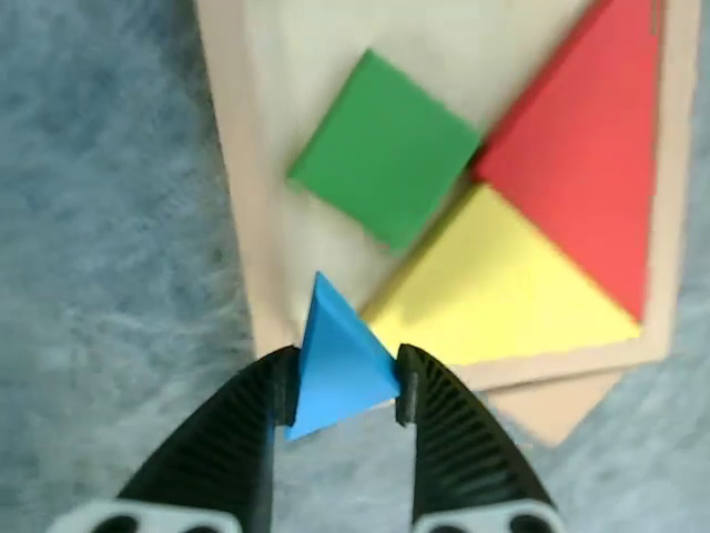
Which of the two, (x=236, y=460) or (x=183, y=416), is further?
(x=183, y=416)

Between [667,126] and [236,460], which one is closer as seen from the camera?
[236,460]

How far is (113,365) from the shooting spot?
0.14 meters

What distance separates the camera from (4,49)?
0.11m

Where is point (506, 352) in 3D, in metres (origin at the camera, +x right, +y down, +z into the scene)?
(0.041, 0.025, 0.146)

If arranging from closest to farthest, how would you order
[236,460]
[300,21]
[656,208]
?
[236,460]
[300,21]
[656,208]

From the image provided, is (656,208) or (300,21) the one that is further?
(656,208)

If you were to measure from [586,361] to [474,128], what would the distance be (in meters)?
0.08

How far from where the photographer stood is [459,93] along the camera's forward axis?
13.1 centimetres

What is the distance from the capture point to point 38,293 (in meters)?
0.13

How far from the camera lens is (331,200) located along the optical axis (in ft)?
0.41

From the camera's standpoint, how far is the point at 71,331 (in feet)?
0.43

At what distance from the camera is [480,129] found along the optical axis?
0.438ft

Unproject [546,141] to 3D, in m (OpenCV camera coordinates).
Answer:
(0.047, -0.033, 0.131)

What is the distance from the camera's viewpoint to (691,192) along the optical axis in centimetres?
15.2

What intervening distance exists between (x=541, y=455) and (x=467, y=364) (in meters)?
0.05

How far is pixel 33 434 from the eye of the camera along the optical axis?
0.14 meters

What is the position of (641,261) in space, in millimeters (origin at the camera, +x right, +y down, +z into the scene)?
(79, -2, 145)

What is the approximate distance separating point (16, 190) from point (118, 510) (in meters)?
0.09

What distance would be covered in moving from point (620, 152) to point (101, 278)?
141mm

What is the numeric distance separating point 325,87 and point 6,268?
9.2 cm

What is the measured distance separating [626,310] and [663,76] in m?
0.07

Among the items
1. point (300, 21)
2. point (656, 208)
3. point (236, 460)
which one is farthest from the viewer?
point (656, 208)
